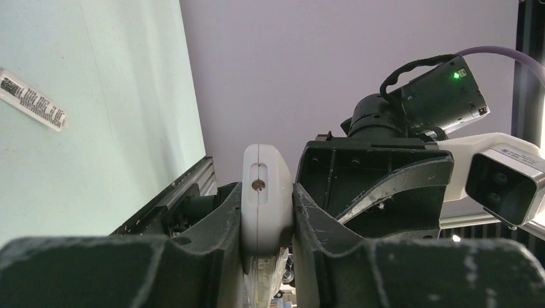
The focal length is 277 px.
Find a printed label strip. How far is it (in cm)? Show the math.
Position in the image: (33, 99)
Edge pixels: (23, 112), (36, 90)
Size in pixels = √((36 - 23)² + (112 - 90)²) = 26 px
Real size ≈ 2.2 cm
Depth = focal length · real size / size in pixels = 277 · 2.2 / 26 = 23.4 cm
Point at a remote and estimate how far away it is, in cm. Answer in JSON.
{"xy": [267, 193], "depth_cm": 10.2}
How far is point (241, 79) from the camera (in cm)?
77.7
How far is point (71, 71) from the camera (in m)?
0.282
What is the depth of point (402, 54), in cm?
77.1
